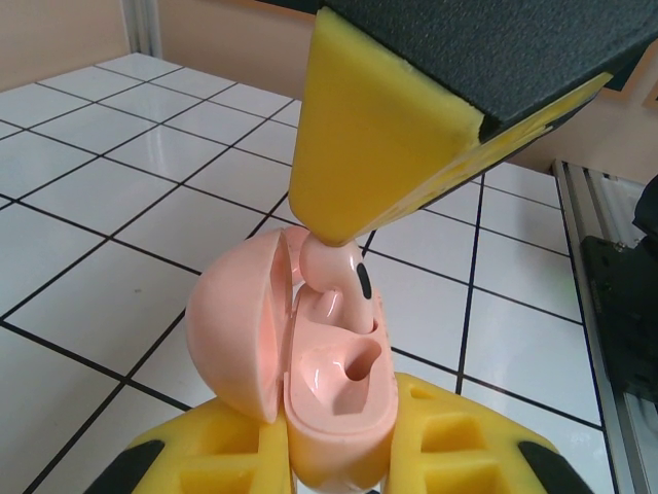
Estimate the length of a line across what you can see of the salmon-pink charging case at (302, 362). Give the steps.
True size ≈ 3.6 cm
Edge pixels: (204, 381), (389, 347)
Apparent size = √((389 − 204)² + (381 − 347)²) = 188 px
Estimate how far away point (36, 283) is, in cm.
29.4
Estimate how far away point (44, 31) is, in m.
0.573
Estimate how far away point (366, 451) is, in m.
0.065
